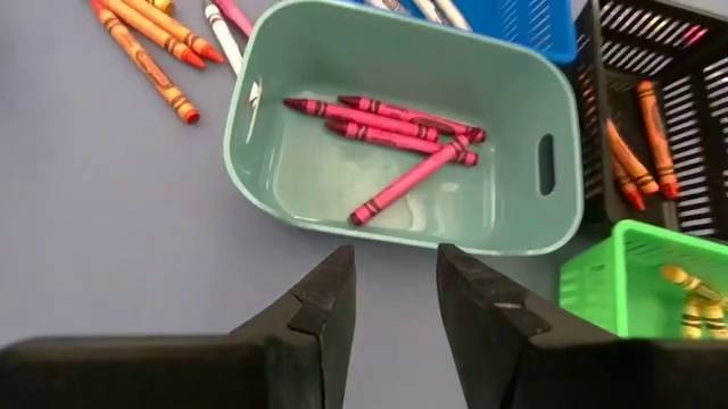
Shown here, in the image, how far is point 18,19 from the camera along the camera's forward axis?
0.671ft

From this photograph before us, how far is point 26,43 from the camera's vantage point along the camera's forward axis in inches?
7.94

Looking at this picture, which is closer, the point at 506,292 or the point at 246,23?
the point at 506,292

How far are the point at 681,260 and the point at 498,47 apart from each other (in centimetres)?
14.5

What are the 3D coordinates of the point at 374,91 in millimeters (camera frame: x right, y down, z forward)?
(6, -67, 221)

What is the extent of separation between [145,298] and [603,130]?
240 mm

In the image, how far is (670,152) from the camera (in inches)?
9.97

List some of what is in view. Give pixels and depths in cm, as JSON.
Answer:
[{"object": "green tray", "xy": [672, 283], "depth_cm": 21.3}, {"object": "teal tray", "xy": [397, 125], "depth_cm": 21.8}, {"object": "black tray", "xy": [654, 102], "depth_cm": 26.3}]

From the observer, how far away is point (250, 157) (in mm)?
179

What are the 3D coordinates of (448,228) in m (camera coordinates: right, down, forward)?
(0.048, 0.014, 0.213)

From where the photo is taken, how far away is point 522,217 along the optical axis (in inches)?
7.87

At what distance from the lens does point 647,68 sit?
10.48 inches

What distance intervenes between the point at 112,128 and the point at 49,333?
104 mm

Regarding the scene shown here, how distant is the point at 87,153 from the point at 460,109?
0.689 feet

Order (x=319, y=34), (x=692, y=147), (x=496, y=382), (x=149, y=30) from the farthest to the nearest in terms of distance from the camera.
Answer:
(x=692, y=147)
(x=149, y=30)
(x=319, y=34)
(x=496, y=382)

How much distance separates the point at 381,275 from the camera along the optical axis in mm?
203

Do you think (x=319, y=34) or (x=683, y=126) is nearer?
(x=319, y=34)

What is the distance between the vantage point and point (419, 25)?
178mm
